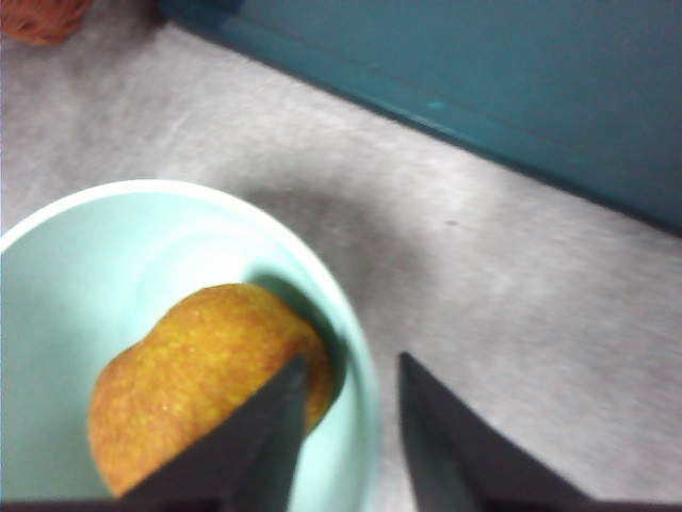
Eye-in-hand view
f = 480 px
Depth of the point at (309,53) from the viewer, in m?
Its depth is about 0.175 m.
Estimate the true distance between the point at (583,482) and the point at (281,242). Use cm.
It comes to 11.8 cm.
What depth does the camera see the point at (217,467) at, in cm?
Approximately 7.4 cm.
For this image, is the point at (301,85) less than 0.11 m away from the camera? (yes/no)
no
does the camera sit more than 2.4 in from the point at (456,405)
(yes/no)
yes
